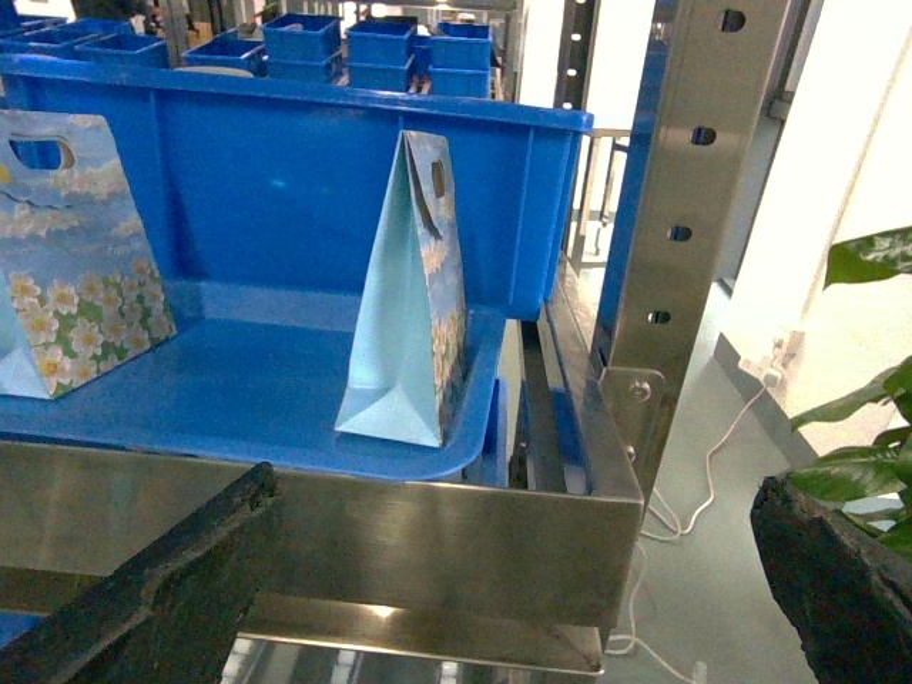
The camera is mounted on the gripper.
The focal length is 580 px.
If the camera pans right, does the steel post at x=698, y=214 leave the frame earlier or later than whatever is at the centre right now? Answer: later
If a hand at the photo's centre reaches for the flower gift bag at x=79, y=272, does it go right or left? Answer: left
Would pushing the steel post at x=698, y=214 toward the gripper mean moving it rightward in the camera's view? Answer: no
